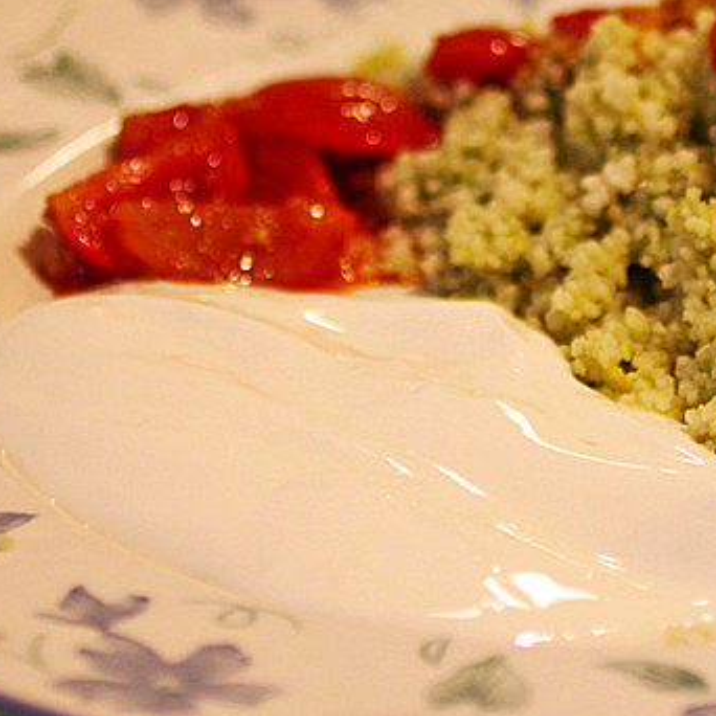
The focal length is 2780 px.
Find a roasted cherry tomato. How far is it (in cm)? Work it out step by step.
Pixel: (245, 243)
Edges: (116, 235), (371, 250)
Size in pixels = √((371 - 116)² + (250 - 235)²) = 255 px
Actual size ≈ 3.5 cm
Depth = focal length · actual size / size in pixels = 2780 · 3.5 / 255 = 38.2 cm
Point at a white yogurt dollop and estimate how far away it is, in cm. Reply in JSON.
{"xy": [398, 467], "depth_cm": 33.0}
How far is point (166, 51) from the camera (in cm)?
41.6
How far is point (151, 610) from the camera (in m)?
0.304
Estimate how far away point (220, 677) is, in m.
0.292
